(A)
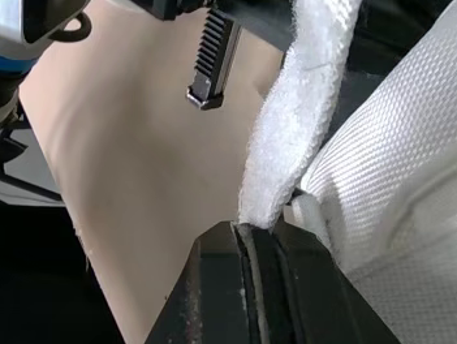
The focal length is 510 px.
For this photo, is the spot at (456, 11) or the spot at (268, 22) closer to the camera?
spot at (456, 11)
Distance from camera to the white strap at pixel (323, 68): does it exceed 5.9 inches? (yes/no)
No.
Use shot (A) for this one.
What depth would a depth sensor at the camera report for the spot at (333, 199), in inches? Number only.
4.1
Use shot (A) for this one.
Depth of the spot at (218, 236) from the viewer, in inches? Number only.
3.2
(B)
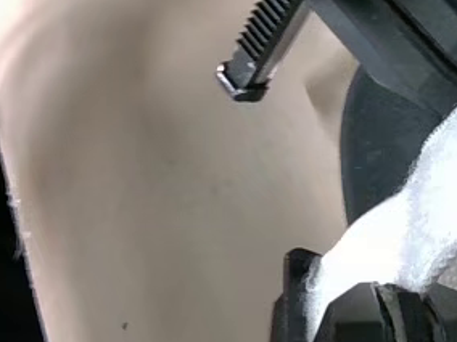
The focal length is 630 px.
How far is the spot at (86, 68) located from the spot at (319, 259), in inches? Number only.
7.9
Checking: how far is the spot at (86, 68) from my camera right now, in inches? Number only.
11.6
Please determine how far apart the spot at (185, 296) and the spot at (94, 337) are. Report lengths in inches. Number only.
2.0
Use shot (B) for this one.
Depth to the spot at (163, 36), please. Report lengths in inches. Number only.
10.3
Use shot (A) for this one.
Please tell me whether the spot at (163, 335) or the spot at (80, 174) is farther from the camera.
spot at (80, 174)
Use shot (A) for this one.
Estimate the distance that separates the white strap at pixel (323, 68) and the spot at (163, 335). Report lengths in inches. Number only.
1.8
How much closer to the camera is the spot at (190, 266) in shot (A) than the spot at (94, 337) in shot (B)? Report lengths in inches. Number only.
6.5
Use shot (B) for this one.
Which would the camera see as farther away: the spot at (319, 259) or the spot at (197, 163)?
spot at (197, 163)
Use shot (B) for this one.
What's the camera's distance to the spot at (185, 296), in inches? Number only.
8.3
